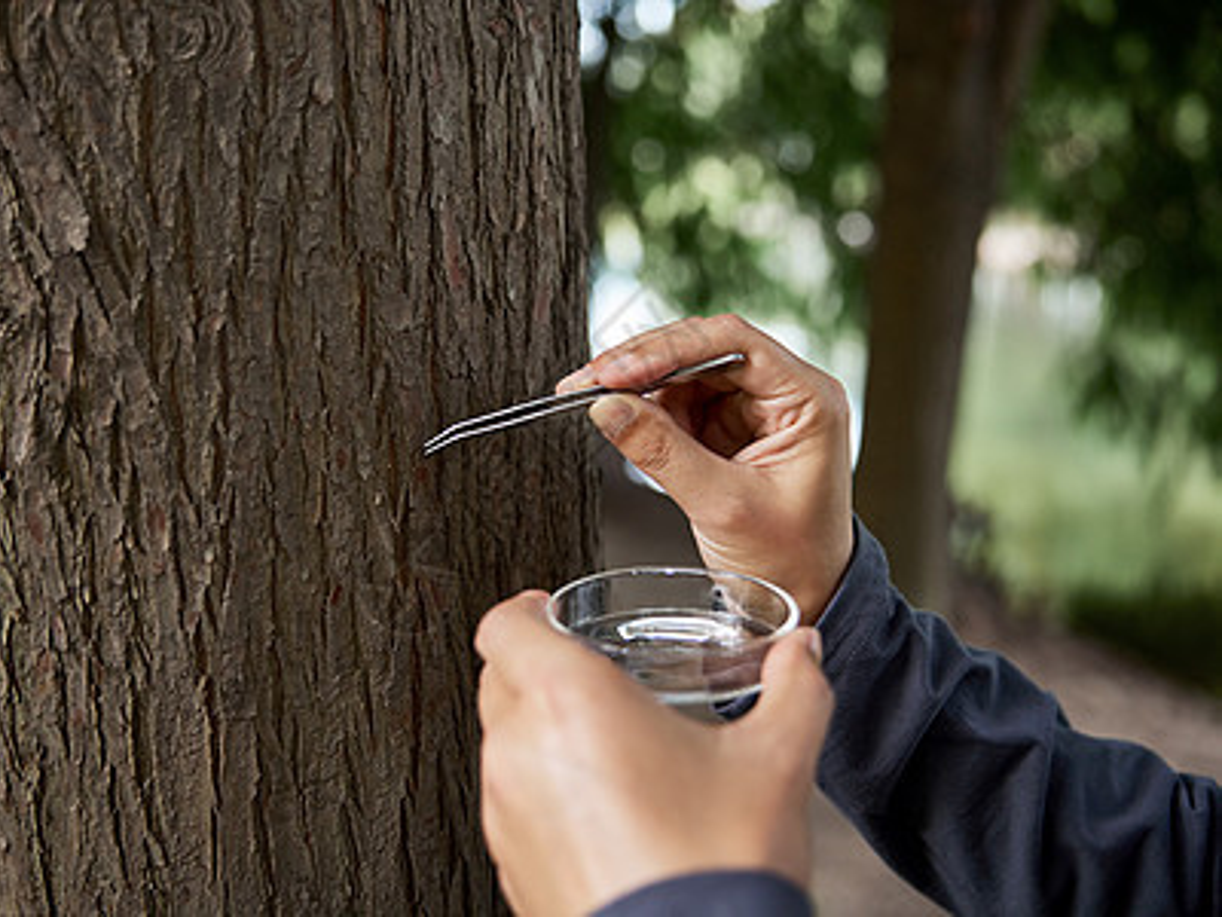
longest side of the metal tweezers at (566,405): 115 mm
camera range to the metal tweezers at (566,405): 639 mm
